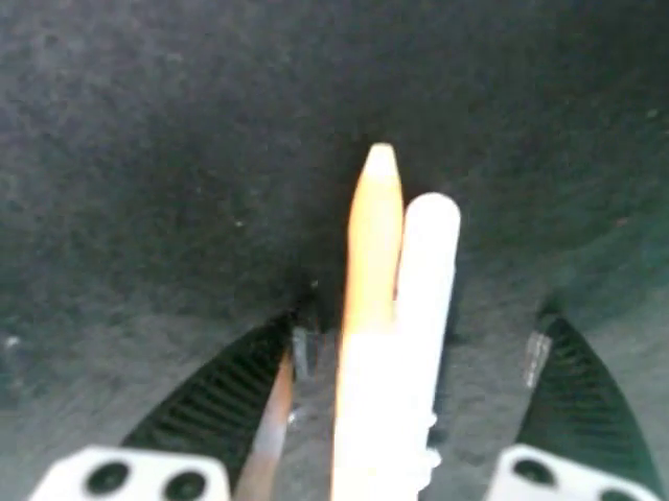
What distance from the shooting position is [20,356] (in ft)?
0.434

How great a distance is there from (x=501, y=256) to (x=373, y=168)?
0.040 meters

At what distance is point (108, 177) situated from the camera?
107mm

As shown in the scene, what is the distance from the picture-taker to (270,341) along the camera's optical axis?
0.368 feet

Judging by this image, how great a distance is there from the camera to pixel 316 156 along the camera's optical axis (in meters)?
0.104

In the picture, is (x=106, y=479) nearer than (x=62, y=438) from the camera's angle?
Yes

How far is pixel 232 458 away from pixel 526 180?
0.084 m

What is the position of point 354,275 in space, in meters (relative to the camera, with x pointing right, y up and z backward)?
(0.006, -0.008, -0.114)

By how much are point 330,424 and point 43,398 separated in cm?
8.7

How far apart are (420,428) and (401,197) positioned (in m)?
0.063

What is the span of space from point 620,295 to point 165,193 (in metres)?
0.117

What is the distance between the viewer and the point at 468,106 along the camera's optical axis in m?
0.099

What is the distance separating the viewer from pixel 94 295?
0.124 metres

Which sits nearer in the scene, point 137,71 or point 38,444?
point 137,71

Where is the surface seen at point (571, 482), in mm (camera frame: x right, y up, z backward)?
(36, -37, -72)

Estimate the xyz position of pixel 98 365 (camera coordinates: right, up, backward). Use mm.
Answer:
(-66, -35, -136)

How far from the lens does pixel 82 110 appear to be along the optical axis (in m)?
0.100

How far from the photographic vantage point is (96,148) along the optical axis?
104 mm

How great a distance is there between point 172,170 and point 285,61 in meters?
0.035

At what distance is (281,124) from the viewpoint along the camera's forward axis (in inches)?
3.94

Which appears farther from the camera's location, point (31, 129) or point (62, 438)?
point (62, 438)

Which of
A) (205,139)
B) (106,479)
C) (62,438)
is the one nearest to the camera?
(106,479)

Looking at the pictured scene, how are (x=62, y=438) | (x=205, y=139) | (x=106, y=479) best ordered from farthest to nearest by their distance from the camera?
(x=62, y=438), (x=205, y=139), (x=106, y=479)
